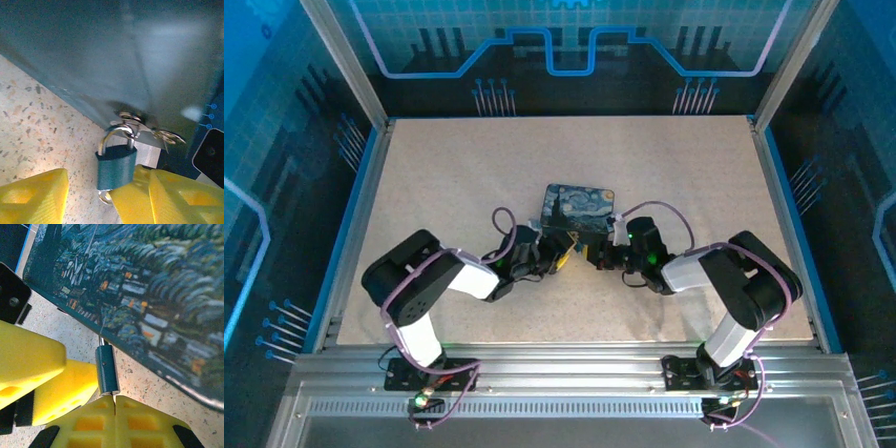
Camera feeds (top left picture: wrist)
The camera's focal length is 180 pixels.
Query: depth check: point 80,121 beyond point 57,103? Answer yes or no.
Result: Yes
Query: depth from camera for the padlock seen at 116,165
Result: ~4.0 inches
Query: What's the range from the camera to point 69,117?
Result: ~4.7 inches
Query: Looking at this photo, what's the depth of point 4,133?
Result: ~3.1 inches
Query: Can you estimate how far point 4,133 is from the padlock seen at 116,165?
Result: ~2.3 inches
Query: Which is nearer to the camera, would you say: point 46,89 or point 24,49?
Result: Point 24,49
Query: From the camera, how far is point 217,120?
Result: ~25.2 inches
